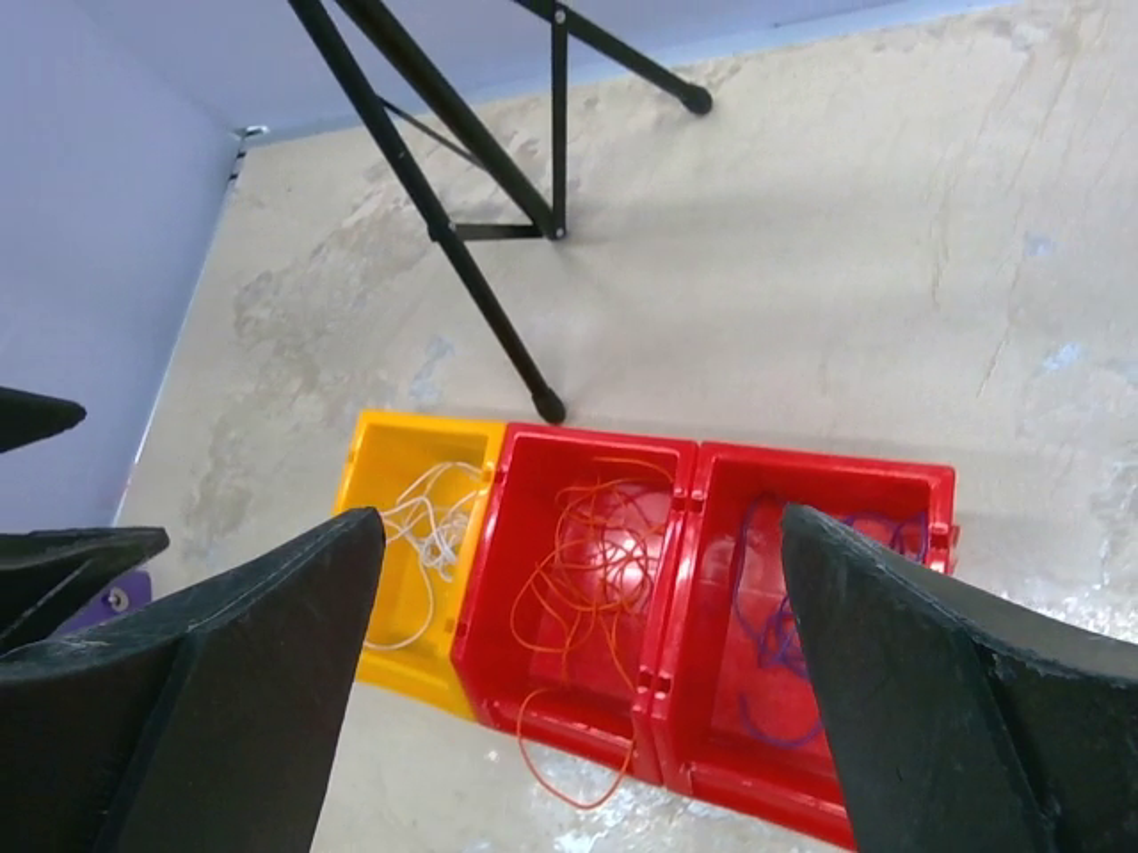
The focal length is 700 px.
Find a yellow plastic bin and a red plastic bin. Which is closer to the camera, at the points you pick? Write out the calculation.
Yellow plastic bin: at (397, 448), depth ≈ 49.2 cm
Red plastic bin: at (587, 711), depth ≈ 40.3 cm
Compare the depths: 40.3 < 49.2
Answer: red plastic bin
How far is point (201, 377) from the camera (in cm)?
69.9
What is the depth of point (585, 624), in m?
0.441
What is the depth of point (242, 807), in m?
0.090
